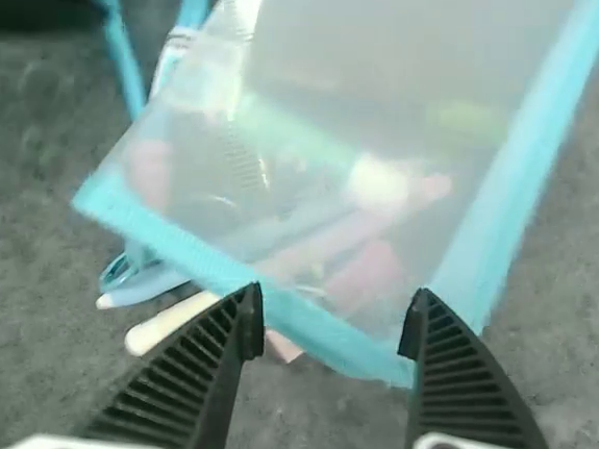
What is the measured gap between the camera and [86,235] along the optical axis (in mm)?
179

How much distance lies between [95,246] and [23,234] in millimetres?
26

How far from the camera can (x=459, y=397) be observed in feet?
0.294

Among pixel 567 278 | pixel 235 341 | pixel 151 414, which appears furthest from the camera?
pixel 567 278

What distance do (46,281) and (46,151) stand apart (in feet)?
0.161

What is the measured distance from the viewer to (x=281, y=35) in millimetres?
190

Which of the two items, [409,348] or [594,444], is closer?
[409,348]

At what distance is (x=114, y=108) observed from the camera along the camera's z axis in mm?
179

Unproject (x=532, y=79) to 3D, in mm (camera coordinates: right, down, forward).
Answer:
(102, -63, 211)

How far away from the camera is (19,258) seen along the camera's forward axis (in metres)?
0.175

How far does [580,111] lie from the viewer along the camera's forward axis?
0.713 feet

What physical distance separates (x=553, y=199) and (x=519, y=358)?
73 millimetres

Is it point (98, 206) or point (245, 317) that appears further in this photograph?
point (98, 206)

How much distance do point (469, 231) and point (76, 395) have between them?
0.171 meters

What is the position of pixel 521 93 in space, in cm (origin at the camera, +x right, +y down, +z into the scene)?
(9.7, -5.7, 21.0)

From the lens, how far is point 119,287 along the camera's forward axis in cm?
18.1

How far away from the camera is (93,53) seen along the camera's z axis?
0.582 feet

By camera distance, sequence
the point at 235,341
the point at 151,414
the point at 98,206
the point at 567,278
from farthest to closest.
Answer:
the point at 567,278, the point at 98,206, the point at 235,341, the point at 151,414

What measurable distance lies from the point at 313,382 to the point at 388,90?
0.126 metres

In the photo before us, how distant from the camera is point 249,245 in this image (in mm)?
188

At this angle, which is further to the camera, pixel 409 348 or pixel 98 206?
pixel 98 206

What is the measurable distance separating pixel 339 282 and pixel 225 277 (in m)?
0.049

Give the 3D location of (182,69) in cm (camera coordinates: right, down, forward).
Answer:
(-4.6, -6.1, 18.3)
